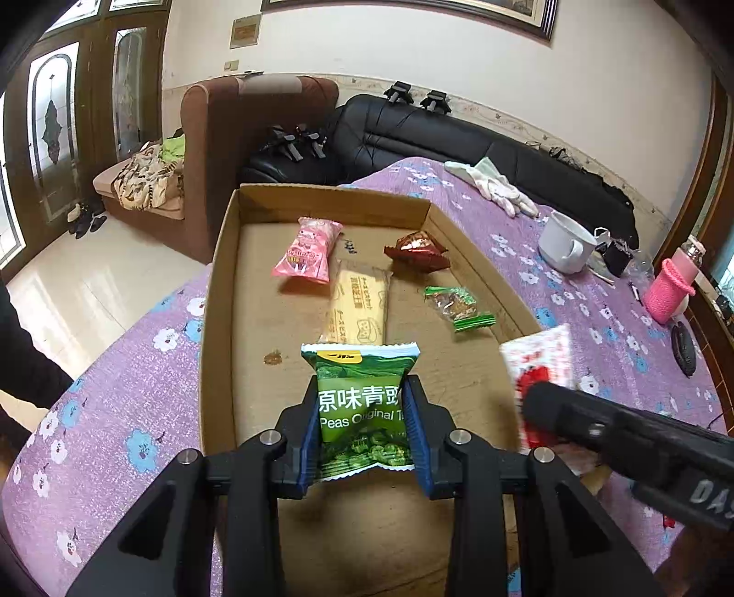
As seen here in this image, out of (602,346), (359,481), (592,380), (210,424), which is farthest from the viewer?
(602,346)

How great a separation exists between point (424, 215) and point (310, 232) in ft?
0.475

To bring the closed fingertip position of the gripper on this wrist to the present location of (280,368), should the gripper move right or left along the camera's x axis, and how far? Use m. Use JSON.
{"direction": "left", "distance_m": 0.048}

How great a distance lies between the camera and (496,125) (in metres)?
1.228

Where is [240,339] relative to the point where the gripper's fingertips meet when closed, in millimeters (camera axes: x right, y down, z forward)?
(-77, -16, 31)

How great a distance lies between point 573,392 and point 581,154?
1799 mm

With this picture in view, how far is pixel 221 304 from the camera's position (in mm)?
154

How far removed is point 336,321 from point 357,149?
4.751ft

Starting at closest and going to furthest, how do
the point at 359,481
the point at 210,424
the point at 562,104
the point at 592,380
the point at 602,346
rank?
the point at 210,424 < the point at 359,481 < the point at 592,380 < the point at 602,346 < the point at 562,104

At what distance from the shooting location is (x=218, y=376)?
0.123m

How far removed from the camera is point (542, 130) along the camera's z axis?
1121 mm

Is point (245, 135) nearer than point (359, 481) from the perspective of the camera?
No

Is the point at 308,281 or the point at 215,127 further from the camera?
the point at 215,127

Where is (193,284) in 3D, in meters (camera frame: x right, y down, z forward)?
(-0.134, -0.018, 0.191)

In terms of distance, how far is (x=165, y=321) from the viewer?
16.0 cm

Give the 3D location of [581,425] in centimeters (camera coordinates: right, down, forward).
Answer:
(7.7, 4.2, 7.3)

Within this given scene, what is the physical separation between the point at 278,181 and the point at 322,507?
1204 mm

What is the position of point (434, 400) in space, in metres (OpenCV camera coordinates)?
(0.042, 0.055, 0.160)

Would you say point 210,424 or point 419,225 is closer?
point 210,424

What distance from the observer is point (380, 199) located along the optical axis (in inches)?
10.80

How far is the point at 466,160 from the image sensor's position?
1212mm

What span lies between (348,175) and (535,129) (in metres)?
1.117

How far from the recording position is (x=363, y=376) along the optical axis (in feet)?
0.355

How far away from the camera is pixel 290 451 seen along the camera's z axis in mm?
75

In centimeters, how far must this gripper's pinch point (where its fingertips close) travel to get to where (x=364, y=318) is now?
5.5

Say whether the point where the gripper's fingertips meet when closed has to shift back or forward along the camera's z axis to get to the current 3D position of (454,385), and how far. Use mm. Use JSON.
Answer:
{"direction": "forward", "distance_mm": 39}

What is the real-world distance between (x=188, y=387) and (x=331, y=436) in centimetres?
9.6
